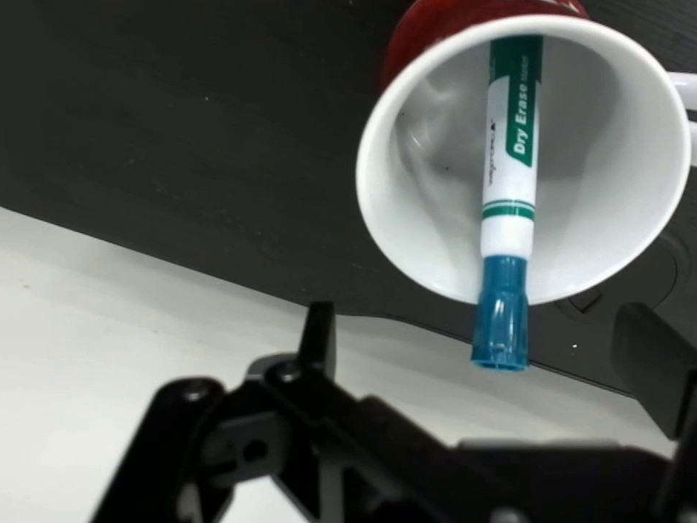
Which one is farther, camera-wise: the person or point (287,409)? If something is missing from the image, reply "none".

none

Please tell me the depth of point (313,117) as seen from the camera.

Roughly 24.7 centimeters.

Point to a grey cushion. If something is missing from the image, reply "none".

none

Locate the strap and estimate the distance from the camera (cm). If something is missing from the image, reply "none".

none

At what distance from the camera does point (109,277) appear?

Roughly 36.3 centimeters.

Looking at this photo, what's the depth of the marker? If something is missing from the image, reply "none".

Roughly 16.9 centimeters.

